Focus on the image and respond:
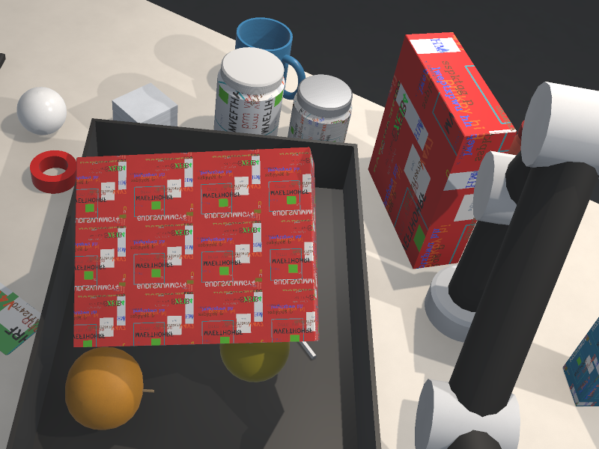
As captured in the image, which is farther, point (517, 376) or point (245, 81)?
point (245, 81)

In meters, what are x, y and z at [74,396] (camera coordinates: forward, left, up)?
(0.672, 0.191, -0.146)

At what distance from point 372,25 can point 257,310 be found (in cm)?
202.0

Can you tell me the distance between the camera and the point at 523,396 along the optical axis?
31.57 inches

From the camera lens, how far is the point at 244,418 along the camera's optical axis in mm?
741

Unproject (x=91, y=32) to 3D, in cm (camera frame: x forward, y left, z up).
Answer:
(110.5, 29.0, 26.8)

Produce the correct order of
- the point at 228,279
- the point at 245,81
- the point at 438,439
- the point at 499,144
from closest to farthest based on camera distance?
the point at 438,439, the point at 228,279, the point at 499,144, the point at 245,81

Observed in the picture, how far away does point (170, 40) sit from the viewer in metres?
1.118

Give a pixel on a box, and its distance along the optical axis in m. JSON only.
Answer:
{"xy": [435, 147], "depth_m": 0.806}

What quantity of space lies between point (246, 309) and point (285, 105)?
18.11 inches

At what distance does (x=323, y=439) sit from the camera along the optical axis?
738mm

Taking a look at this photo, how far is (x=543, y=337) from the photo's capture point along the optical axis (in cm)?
85.5

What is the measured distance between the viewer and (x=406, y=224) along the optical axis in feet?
2.941

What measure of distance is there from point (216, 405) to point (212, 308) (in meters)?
0.131

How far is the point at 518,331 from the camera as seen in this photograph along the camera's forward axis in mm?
606

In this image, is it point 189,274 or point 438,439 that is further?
point 189,274

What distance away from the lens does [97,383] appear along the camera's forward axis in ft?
2.195

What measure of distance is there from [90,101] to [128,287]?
418 mm
